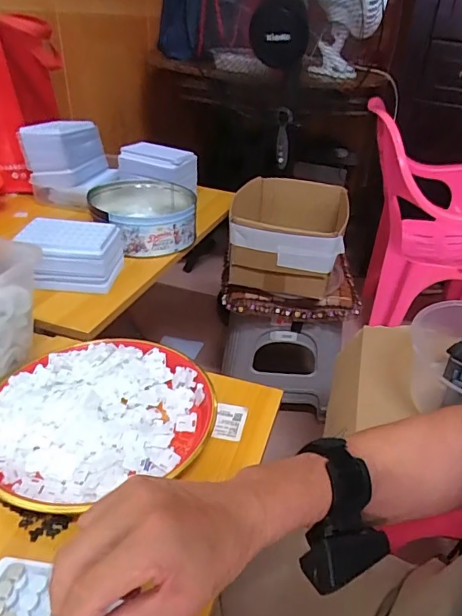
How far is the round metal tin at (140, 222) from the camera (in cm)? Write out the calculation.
Endpoints: (89, 210), (196, 210)
Physical span ≈ 19.5 cm
Span in pixels = 196 − 89 = 107 px
Focal length ≈ 460 px
Distance = focal length × physical span / span in pixels = 460 × 19.5 / 107 = 83.8 cm
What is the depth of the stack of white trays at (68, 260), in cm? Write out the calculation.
Endpoints: (13, 239), (124, 248)
Physical span ≈ 16.5 cm
Span in pixels = √((124 − 13)² + (248 − 239)²) = 111 px
Distance = focal length × physical span / span in pixels = 460 × 16.5 / 111 = 68.4 cm
